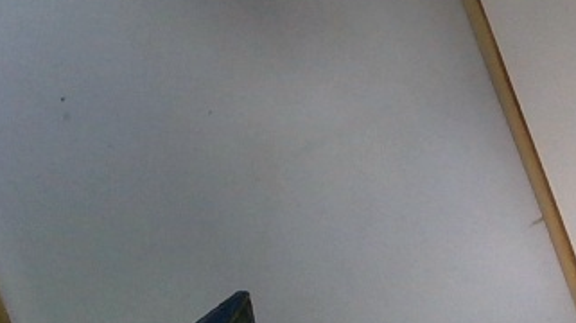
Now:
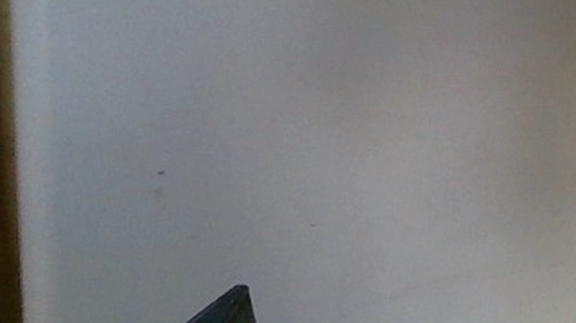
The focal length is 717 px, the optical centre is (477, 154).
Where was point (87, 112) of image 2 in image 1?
[2, 72]
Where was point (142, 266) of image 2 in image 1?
[86, 186]
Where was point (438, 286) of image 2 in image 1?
[340, 150]
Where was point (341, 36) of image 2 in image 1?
out of view
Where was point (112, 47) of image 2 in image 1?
[8, 16]
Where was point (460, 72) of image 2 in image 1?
out of view
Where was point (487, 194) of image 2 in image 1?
[360, 69]
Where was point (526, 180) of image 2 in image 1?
[390, 51]
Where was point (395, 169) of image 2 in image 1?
[278, 65]
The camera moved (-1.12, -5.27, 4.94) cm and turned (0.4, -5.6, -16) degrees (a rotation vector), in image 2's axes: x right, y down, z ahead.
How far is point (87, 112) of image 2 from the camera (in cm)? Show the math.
In image 1: (2, 72)
Lens distortion: too large to triangulate
Estimated depth ≈ 20.0 cm
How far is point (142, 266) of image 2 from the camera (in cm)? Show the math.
In image 1: (86, 186)
Lens distortion: small
Corrected for the turn = (86, 186) rotated by (-0.4, 5.6, 16) degrees = (177, 95)
Shift in y = 95 - 266 = -171 px
Pixels from centre = 95 - 154 = -59 px
Depth = (focal length * move down - pixels from centre * move ahead) / shift = (717 * (-5.27) - (-59) * 4.94) / (-171) = (-3778.59 - (-291.46)) / (-171) = -3487.13 / (-171) = 20.4 cm
